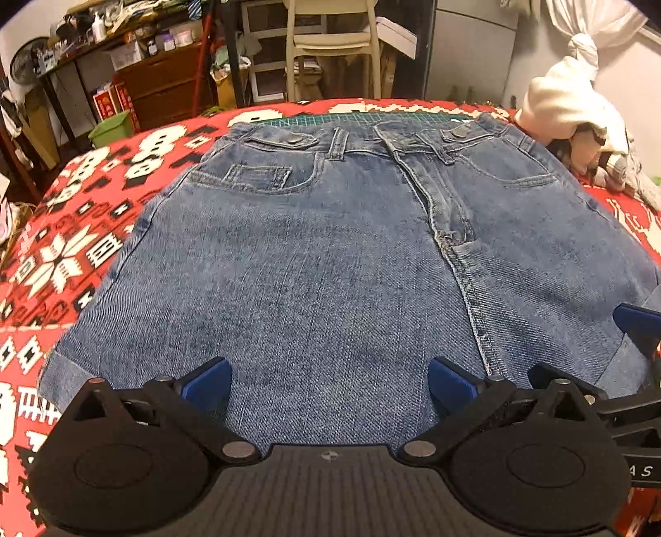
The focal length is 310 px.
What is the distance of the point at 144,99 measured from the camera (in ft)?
4.013

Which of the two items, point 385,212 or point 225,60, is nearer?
point 385,212

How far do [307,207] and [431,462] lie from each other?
0.599 feet

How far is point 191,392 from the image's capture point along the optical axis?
0.316 feet

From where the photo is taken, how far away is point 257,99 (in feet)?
5.103

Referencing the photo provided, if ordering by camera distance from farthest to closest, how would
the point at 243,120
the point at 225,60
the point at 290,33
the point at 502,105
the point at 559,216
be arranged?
the point at 502,105 → the point at 225,60 → the point at 290,33 → the point at 243,120 → the point at 559,216

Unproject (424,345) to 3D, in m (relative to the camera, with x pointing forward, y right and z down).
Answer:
(0.151, 0.048, 0.029)

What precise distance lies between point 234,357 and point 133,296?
86 mm

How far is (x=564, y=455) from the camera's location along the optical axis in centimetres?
4.7

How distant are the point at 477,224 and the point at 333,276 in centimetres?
11.7

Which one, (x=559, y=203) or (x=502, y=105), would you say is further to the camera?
(x=502, y=105)

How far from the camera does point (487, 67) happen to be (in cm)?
117.2

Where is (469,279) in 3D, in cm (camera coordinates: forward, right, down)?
(17.0, 8.3, -0.5)

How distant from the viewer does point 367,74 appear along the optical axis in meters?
1.219

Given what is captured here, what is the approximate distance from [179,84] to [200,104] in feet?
0.562

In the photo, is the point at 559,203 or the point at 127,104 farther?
the point at 127,104

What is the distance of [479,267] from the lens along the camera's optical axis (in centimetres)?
17.5

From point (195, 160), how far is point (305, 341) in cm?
24.9

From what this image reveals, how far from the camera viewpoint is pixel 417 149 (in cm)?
25.8

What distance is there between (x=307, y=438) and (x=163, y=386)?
74 mm

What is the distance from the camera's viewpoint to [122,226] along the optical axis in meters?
0.231

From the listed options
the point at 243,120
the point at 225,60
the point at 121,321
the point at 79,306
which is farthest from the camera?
the point at 225,60

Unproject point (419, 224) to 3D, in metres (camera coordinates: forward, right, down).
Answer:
(0.200, 0.060, -0.044)
